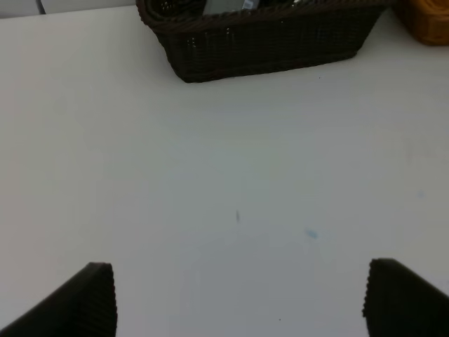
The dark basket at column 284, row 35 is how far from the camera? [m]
0.510 meters
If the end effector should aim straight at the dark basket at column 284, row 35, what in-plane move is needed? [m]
right: 0.066 meters; up: 0.025 meters
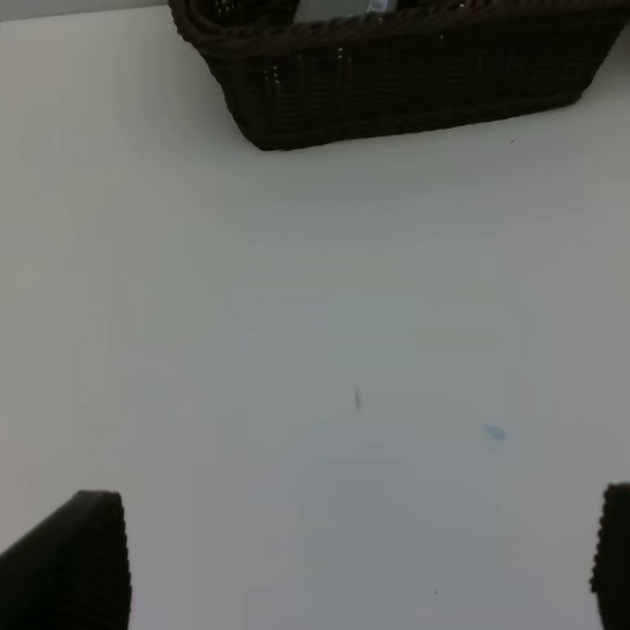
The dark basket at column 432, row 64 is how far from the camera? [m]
0.509 meters
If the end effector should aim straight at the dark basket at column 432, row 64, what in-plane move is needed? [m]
right: 0.059 meters; up: 0.025 meters
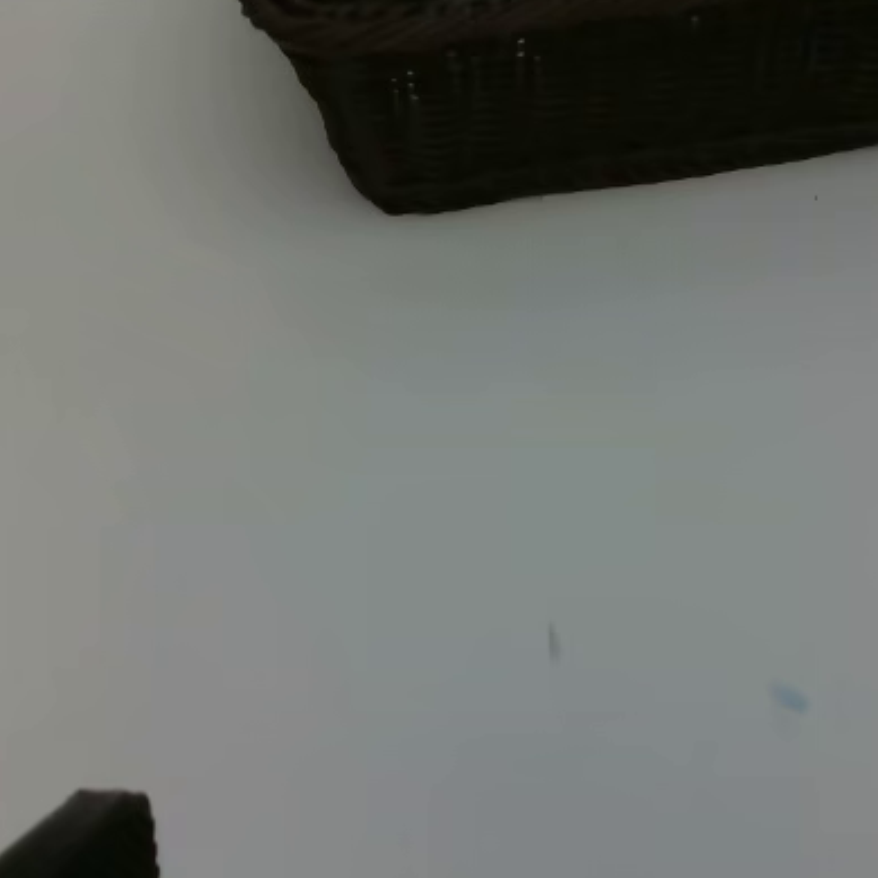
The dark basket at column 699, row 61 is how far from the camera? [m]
0.509 meters
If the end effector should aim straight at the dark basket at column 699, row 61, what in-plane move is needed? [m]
right: 0.064 meters; up: 0.025 meters
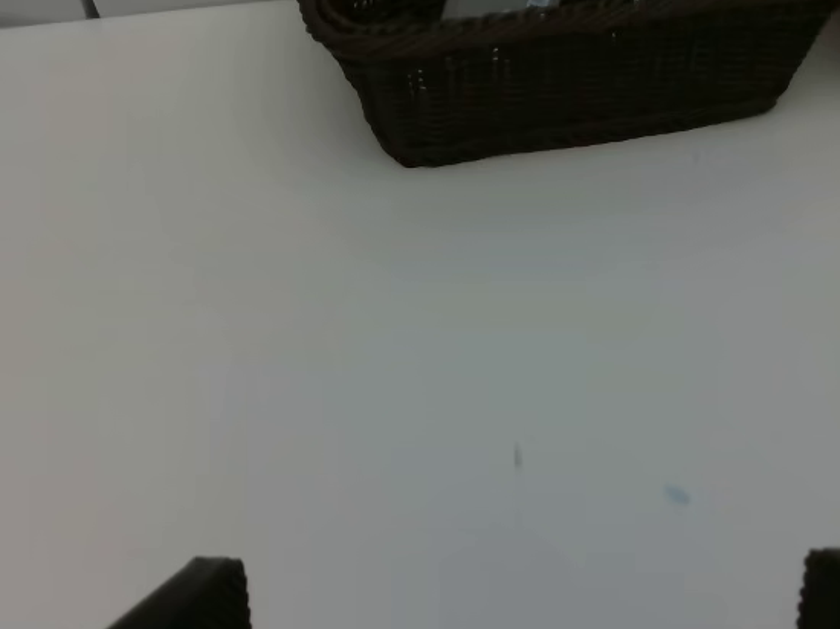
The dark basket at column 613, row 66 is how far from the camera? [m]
0.511 meters
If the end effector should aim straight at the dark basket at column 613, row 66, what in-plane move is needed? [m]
right: 0.063 meters; up: 0.023 meters
